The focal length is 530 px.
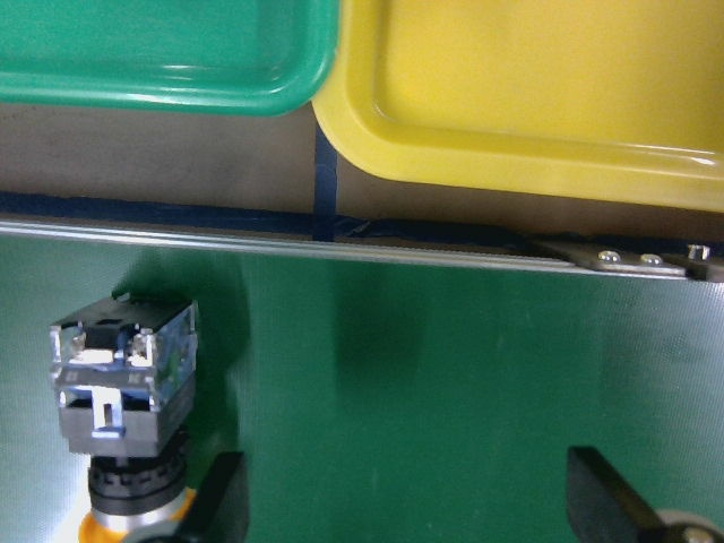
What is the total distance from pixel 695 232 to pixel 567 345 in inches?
4.40

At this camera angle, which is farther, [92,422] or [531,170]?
[531,170]

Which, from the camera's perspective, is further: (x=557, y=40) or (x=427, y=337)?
(x=557, y=40)

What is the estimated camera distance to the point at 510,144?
21.9 centimetres

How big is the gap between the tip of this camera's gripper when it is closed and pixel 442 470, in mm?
33

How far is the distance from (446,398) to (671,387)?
7.7 centimetres

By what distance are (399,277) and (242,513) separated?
8.3cm

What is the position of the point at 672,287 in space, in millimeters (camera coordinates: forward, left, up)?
(173, -101, -5)

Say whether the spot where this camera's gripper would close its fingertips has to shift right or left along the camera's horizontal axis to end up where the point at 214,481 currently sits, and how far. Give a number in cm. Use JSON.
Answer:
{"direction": "left", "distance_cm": 4.8}

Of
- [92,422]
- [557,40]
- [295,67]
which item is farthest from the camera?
[557,40]

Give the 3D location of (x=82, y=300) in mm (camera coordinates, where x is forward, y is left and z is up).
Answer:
(174, 93, -9)

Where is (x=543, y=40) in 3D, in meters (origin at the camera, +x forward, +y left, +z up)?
(0.221, -0.075, 0.097)

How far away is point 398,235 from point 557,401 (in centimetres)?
9.9

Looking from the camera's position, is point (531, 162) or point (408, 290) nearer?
point (408, 290)

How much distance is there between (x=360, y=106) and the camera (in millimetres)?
206

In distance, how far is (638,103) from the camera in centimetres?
22.6

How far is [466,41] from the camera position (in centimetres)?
22.1

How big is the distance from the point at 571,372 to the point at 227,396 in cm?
11.8

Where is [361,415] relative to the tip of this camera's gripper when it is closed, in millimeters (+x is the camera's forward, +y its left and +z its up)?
(22, 13, 8)

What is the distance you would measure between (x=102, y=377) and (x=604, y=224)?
0.689ft

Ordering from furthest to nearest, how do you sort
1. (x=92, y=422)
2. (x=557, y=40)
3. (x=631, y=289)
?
(x=557, y=40) → (x=631, y=289) → (x=92, y=422)

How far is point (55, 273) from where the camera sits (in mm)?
172

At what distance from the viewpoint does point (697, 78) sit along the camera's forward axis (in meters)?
0.22

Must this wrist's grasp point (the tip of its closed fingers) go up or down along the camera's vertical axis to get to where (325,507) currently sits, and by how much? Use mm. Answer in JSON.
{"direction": "down", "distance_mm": 27}

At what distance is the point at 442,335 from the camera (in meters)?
0.18

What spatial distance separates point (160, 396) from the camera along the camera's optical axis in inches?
5.94

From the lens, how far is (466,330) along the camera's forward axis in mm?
176
